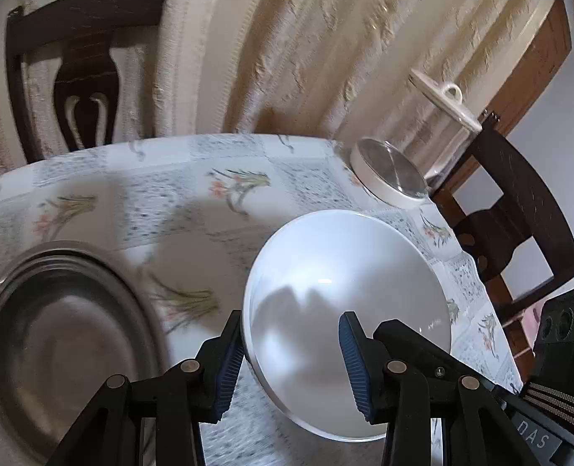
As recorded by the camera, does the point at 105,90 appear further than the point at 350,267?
Yes

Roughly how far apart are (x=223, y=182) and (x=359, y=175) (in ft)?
0.673

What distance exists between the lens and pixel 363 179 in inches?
14.58

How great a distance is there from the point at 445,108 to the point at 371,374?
328mm

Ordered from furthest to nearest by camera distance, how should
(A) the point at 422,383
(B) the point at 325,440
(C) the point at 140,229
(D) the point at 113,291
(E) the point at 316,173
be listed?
(E) the point at 316,173, (C) the point at 140,229, (B) the point at 325,440, (D) the point at 113,291, (A) the point at 422,383

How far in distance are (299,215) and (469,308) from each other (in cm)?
29.2

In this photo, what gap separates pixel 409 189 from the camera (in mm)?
363

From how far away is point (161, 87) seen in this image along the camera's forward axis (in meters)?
0.351

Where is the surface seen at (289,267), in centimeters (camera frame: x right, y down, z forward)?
(0.1, 1.8, 13.6)

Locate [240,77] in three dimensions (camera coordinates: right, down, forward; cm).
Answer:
(-9.4, -31.1, 43.9)

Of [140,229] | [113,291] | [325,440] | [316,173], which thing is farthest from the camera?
[316,173]

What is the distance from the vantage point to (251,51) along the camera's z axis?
0.414m

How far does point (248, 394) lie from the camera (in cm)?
16.5

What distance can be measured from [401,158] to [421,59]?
17.88 inches

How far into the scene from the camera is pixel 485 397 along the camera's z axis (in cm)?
4.7

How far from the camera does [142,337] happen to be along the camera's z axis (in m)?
0.128

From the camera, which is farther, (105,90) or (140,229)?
(105,90)

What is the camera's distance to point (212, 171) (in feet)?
0.928

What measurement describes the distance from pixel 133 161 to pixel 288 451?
1.052 feet

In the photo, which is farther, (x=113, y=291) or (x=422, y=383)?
(x=113, y=291)

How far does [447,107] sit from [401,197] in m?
0.153

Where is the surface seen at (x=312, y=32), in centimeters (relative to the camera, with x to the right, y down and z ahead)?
(5.7, -49.0, 48.5)

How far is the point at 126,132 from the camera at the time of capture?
20.47 inches
